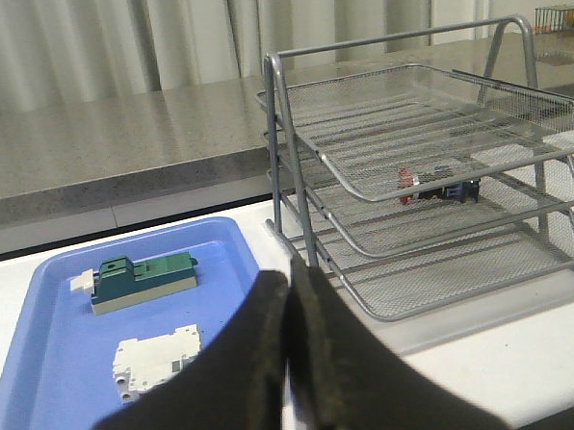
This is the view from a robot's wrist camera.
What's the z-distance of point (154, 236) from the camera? 0.653 m
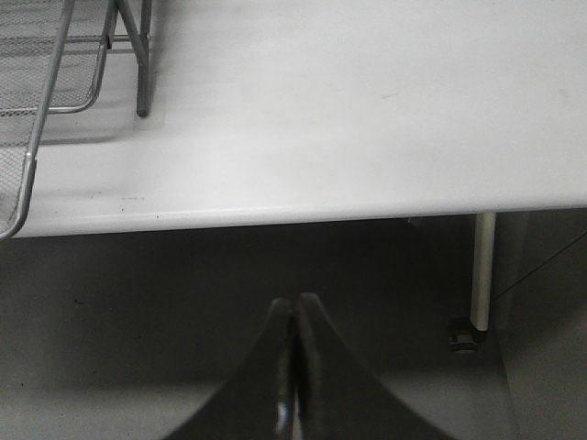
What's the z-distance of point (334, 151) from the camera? 0.425 m
